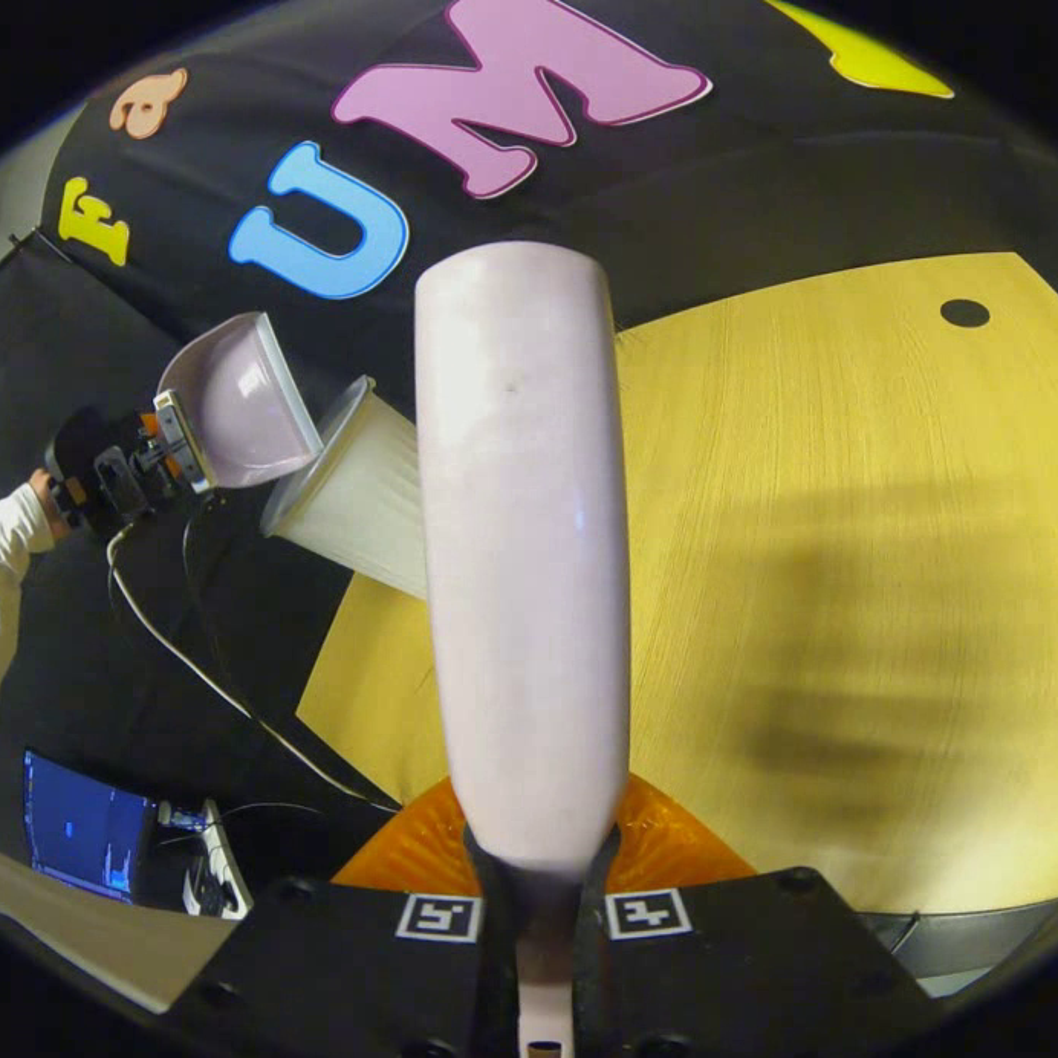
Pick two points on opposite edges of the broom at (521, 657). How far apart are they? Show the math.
Real span ≈ 3.7 cm
Opposite edges: (436, 663), (628, 651)
Span in the image = √((628 - 436)² + (663 - 651)²) = 192 px
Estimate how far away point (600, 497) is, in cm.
8.7
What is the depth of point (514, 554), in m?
0.085
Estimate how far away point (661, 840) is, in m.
0.089
